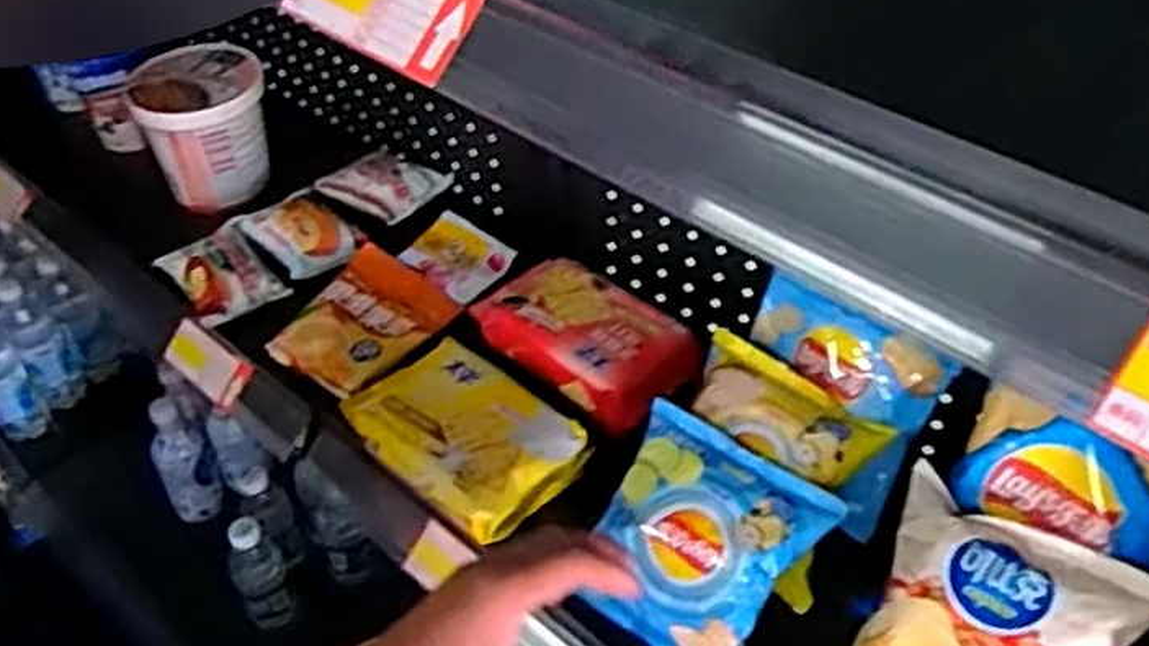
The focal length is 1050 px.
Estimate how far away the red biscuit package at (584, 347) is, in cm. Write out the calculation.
Edge pixels: (510, 279), (665, 394)
Real size ≈ 13.6 cm
Size in pixels = √((665 − 510)² + (394 − 279)²) = 193 px
Depth = focal length × real size ÷ size in pixels = 1050 × 13.6 ÷ 193 = 74.0 cm
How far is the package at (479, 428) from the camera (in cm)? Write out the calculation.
Edge pixels: (390, 374), (542, 507)
Real size ≈ 13.3 cm
Size in pixels = √((542 − 390)² + (507 − 374)²) = 202 px
Depth = focal length × real size ÷ size in pixels = 1050 × 13.3 ÷ 202 = 69.1 cm
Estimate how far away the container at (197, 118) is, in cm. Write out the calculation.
Edge pixels: (204, 43), (204, 214)
Real size ≈ 15.2 cm
Size in pixels = 214 − 43 = 171 px
Depth = focal length × real size ÷ size in pixels = 1050 × 15.2 ÷ 171 = 93.3 cm
